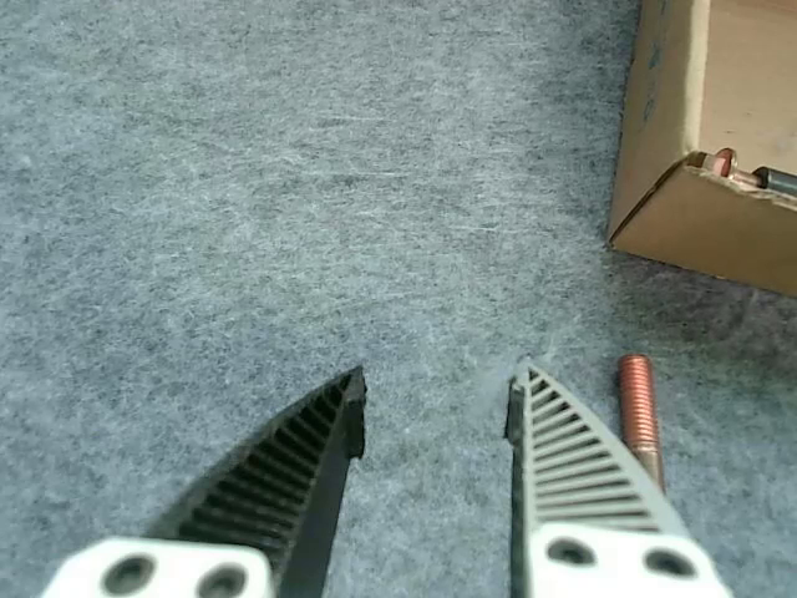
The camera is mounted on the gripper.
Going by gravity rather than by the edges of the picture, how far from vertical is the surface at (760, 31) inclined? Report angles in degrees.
89 degrees
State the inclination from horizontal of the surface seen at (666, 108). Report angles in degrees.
89 degrees
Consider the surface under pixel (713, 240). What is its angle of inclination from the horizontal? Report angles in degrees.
85 degrees
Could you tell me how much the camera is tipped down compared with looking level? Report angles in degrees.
66 degrees
